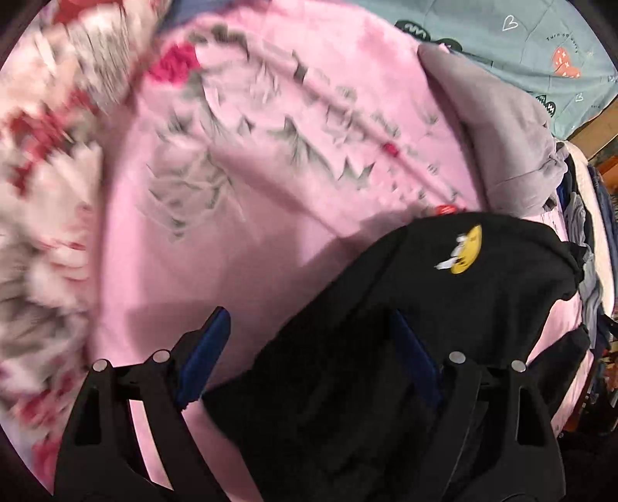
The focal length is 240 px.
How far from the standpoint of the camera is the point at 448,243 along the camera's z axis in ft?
0.414

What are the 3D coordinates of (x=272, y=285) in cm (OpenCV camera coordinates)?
(-1.9, 2.1, 12.5)

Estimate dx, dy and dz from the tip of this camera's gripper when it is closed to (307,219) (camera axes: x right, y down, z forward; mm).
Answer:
(0, -50, 7)

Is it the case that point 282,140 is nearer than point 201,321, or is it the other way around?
point 201,321

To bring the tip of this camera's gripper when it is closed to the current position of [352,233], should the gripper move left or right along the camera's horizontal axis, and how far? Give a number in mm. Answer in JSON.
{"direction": "right", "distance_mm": 27}

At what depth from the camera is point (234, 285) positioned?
11.9 centimetres

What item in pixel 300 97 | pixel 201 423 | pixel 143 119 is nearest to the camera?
pixel 201 423

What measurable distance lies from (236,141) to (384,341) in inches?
5.61

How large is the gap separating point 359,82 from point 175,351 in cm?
23.5

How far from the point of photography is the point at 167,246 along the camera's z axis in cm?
11.3

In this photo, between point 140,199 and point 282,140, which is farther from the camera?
point 282,140

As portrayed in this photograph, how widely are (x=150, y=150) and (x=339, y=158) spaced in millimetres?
126

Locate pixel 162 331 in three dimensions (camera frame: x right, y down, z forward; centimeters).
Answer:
(-7.7, 4.6, 10.3)

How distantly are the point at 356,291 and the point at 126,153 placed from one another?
0.166 m

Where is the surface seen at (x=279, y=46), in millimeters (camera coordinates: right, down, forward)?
(-26, -178, 156)

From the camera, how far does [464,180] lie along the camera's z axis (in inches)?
7.33

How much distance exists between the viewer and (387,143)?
16.5 cm

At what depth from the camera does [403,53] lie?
18.9 centimetres

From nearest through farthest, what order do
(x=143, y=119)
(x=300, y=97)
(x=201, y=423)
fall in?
(x=201, y=423) → (x=143, y=119) → (x=300, y=97)

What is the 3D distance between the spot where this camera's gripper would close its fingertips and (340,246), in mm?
41

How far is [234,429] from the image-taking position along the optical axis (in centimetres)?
9.1

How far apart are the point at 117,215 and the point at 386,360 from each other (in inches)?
6.76

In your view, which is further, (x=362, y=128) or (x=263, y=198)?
(x=362, y=128)

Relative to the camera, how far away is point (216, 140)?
0.130 m

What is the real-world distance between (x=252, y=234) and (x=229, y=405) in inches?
3.68

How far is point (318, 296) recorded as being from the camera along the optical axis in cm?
10.9

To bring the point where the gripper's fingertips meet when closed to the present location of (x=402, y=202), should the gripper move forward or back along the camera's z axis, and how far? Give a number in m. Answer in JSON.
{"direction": "forward", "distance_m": 0.028}
